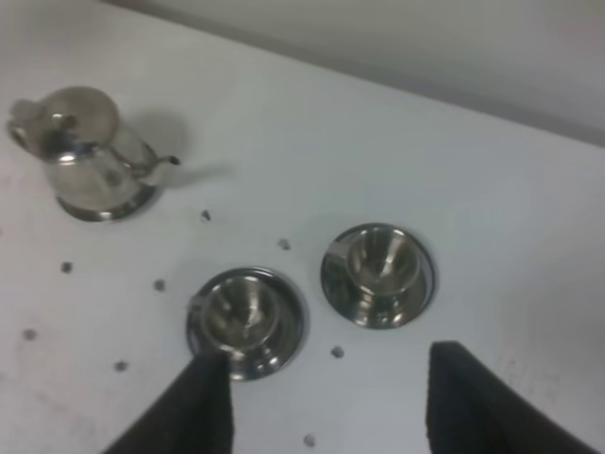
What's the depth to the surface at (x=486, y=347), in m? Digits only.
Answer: 0.459
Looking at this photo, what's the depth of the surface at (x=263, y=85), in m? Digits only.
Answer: 0.594
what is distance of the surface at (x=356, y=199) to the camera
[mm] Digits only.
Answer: 527
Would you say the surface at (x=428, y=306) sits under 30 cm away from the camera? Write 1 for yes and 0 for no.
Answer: 0
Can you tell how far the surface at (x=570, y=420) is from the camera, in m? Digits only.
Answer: 0.430
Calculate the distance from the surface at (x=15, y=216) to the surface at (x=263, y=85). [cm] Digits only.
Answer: 27.1
